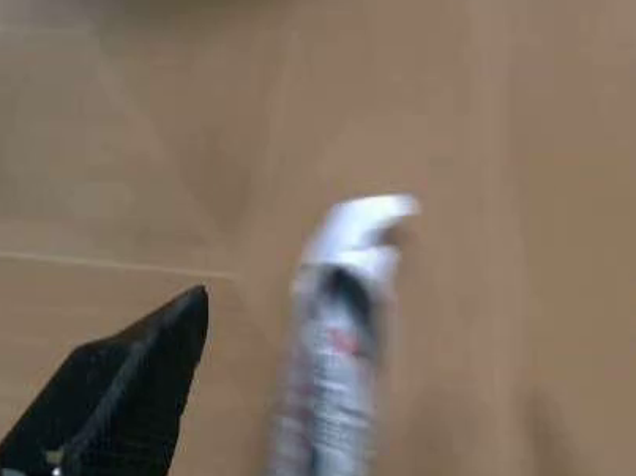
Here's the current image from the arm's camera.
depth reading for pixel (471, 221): 0.282 metres.
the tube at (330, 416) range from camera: 0.197 metres.
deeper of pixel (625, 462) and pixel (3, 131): Pixel (3, 131).
